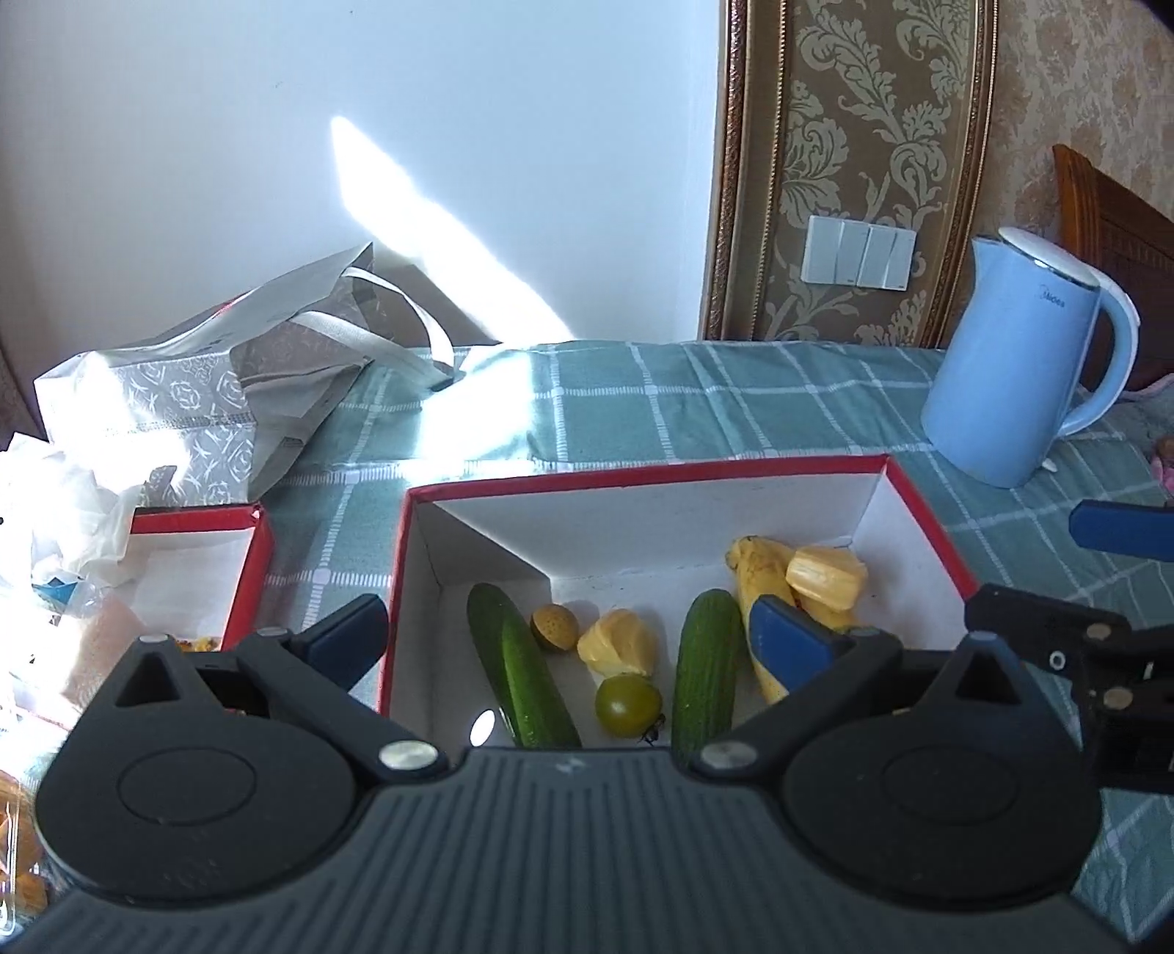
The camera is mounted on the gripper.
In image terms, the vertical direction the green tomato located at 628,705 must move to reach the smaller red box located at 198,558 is up.
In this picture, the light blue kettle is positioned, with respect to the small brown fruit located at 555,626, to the right.
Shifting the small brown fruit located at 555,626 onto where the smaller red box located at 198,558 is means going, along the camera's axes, 0.286 m left, 0.019 m up and 0.050 m forward.
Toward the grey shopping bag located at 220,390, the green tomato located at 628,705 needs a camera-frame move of 0.296 m left, 0.182 m up and 0.090 m forward.
